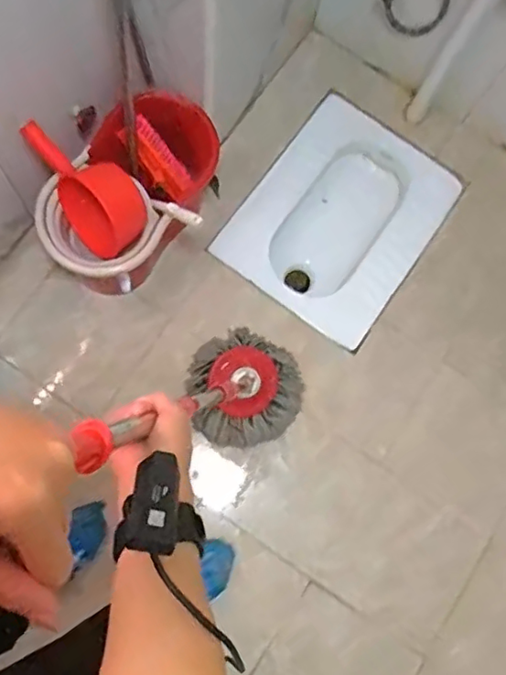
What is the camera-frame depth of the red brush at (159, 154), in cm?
123.6
